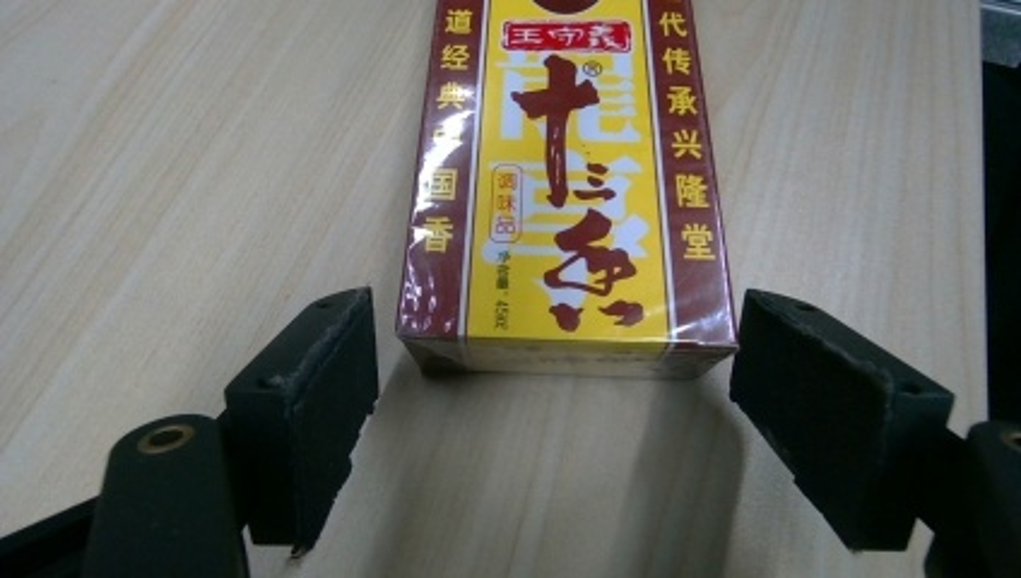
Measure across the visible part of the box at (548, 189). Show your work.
Actual span ~ 5.7 cm
Edges: (415, 189), (716, 189)
Apparent span = 716 - 415 = 301 px
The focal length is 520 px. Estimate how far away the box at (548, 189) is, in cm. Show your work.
Distance from the camera = focal length * actual span / apparent span = 520 * 5.7 / 301 = 9.8 cm
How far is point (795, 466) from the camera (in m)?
0.078
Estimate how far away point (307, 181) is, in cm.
13.0
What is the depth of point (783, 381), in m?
0.079
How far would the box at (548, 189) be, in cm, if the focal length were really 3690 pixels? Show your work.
Distance from the camera = focal length * actual span / apparent span = 3690 * 5.7 / 301 = 69.9 cm
